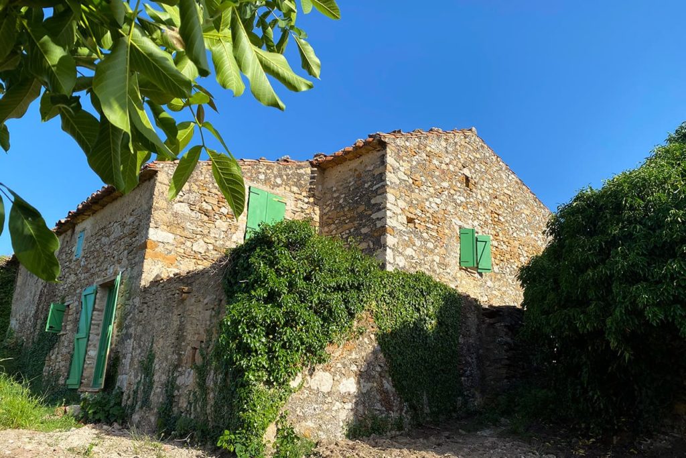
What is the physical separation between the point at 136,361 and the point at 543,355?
6.48 meters

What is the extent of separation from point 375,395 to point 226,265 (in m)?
2.81

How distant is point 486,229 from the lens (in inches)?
451

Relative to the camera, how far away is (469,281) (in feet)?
34.9

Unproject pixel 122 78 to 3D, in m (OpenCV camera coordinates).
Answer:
(-0.58, -0.39, 1.39)

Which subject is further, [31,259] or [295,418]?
[295,418]

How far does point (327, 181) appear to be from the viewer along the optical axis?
11.1m

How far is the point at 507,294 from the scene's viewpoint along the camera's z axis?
11.4 metres

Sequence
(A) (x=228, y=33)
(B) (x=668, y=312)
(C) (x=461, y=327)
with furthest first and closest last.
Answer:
1. (C) (x=461, y=327)
2. (B) (x=668, y=312)
3. (A) (x=228, y=33)

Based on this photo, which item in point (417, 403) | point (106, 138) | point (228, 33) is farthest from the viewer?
point (417, 403)

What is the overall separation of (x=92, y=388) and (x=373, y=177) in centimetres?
622

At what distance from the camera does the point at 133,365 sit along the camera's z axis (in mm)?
8586

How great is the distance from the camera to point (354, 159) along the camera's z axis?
10.7 m

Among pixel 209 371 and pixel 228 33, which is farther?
pixel 209 371

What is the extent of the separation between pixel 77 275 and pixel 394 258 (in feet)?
22.6

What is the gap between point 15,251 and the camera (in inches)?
63.7

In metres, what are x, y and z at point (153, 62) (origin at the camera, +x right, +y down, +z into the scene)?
(-0.52, -0.46, 1.47)

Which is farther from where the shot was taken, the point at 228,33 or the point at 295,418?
the point at 295,418

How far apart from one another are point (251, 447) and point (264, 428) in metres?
0.27

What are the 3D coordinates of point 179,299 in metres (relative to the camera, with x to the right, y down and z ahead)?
(-2.48, 1.07, 8.11)

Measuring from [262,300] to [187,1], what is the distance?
570cm

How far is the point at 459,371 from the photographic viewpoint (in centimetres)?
922

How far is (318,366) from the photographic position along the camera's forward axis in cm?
704
